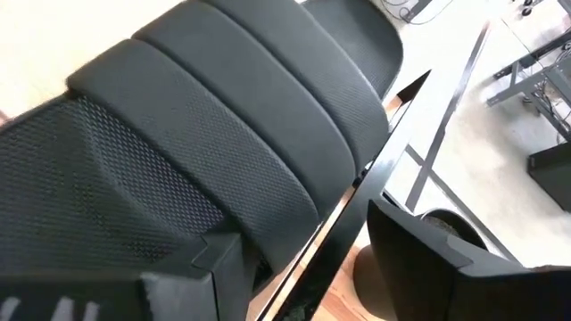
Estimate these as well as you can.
You're trying to reach the strap at (233, 116). Move left or right? Answer: Left, that's it.
Estimate the camera's range to the strap at (233, 116). No need to be exact. Answer: I'd say 4 inches.
